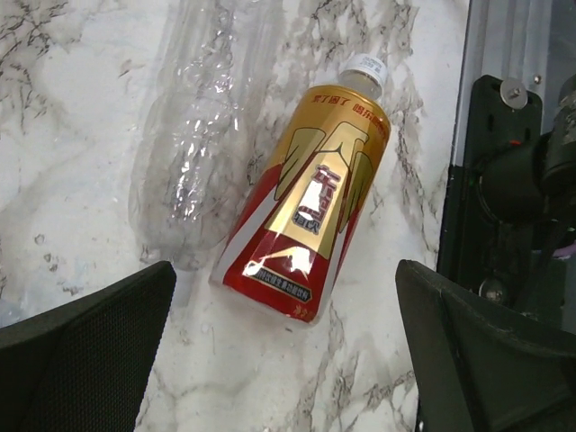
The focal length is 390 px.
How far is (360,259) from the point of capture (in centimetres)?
28.9

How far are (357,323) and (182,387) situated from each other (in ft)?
0.41

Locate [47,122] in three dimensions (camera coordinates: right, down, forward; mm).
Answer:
(-151, -58, 250)

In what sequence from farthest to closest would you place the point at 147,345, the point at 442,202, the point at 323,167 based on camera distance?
the point at 442,202
the point at 323,167
the point at 147,345

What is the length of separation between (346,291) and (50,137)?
0.22m

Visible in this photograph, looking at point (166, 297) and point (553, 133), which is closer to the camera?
point (166, 297)

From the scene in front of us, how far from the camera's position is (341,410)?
10.58 inches

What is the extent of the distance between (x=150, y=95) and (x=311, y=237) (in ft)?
0.50

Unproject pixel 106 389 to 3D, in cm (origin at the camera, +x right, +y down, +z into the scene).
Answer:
(-4.6, 4.4, 9.9)

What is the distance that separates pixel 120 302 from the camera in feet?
0.35

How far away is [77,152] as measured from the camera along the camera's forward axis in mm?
252

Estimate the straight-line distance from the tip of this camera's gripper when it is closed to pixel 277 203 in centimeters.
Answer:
7.0

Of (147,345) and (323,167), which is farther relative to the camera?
(323,167)

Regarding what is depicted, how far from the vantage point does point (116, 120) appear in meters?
0.26

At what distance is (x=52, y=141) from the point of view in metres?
0.25

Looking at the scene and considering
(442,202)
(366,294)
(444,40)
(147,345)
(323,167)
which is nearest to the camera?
(147,345)

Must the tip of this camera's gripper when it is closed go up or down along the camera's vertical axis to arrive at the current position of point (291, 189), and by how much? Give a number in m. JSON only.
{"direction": "up", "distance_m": 0.035}

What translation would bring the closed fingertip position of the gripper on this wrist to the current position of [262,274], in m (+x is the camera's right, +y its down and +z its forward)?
(-0.012, 0.010, 0.053)

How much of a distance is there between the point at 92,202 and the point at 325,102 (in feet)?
0.52

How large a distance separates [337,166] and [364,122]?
0.110 feet

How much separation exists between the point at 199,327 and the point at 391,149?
196 millimetres

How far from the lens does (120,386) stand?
0.351ft

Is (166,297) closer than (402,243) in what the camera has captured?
Yes

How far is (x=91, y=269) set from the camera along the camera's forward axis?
9.59 inches

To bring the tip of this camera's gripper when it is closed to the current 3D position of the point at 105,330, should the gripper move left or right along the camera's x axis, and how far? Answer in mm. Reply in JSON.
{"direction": "left", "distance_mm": 44}

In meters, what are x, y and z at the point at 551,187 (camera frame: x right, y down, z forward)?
(0.158, -0.017, 0.226)

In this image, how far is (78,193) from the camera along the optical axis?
24.8 cm
